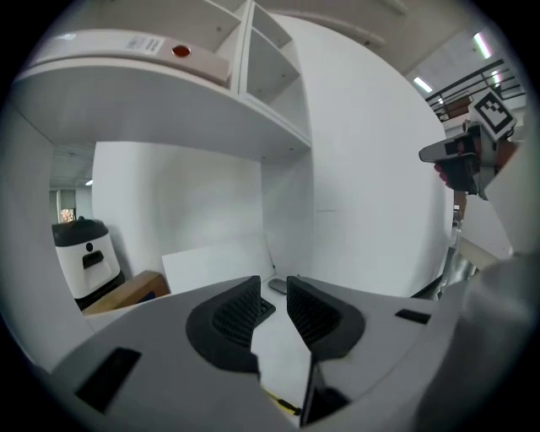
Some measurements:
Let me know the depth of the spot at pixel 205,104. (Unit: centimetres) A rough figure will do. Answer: Approx. 16 cm.
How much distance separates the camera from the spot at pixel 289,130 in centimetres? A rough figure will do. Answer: Approx. 28 cm.
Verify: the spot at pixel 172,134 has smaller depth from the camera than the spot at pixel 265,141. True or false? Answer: True.
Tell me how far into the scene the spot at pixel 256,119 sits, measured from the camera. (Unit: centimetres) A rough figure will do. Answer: Approx. 23 cm.
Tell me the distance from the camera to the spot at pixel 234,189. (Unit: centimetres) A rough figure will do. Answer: Approx. 62 cm.
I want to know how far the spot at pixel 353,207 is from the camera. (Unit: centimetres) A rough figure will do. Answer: Approx. 61 cm.
